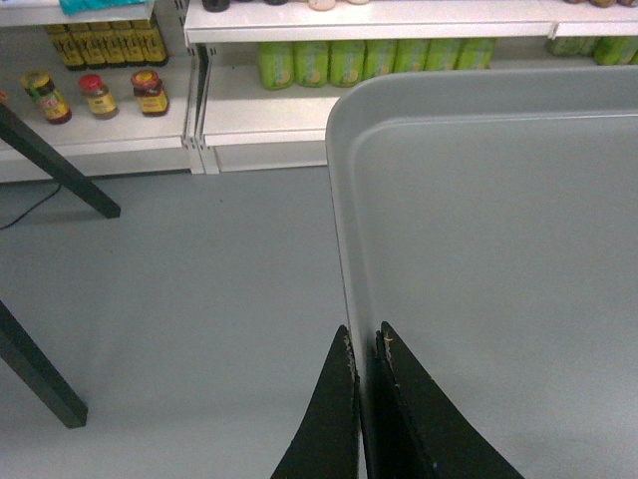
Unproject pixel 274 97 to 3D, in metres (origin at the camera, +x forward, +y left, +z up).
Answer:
(1.203, 0.153, 0.449)

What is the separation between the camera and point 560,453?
9.0cm

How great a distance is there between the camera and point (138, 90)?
1.067 m

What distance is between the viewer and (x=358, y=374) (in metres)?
0.081

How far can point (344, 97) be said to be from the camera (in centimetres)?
14.4

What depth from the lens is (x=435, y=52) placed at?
119.2cm

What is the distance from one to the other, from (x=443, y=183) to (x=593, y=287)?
0.056 m

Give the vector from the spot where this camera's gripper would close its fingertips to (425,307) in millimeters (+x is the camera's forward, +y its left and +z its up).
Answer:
(11, -19, 6)

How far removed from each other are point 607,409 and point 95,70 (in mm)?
1546

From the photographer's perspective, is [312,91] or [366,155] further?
[312,91]

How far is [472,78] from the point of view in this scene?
15.1 cm

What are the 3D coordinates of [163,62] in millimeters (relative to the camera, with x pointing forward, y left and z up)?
(1288, 520, 595)

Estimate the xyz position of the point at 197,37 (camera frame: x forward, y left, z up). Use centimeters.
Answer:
(94.1, 30.0, 49.3)

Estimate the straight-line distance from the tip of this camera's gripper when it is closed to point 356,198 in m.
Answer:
0.052

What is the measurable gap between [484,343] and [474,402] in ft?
0.053

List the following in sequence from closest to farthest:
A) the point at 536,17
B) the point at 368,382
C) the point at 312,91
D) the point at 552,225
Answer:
the point at 368,382 < the point at 552,225 < the point at 536,17 < the point at 312,91

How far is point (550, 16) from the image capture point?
0.998m

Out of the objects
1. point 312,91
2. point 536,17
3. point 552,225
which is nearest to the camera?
point 552,225

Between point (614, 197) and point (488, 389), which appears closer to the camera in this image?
point (488, 389)

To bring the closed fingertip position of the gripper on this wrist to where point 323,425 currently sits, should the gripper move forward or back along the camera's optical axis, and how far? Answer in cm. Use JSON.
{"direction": "back", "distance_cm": 3.3}

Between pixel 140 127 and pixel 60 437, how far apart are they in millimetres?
788

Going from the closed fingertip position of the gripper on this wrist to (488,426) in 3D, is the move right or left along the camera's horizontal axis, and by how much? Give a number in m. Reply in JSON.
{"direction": "right", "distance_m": 0.030}

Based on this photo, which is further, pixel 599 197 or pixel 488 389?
pixel 599 197

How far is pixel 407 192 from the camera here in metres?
0.137

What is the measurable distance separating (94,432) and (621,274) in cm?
99.9

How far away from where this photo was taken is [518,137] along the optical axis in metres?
0.154

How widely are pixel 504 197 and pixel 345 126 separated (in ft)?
0.199
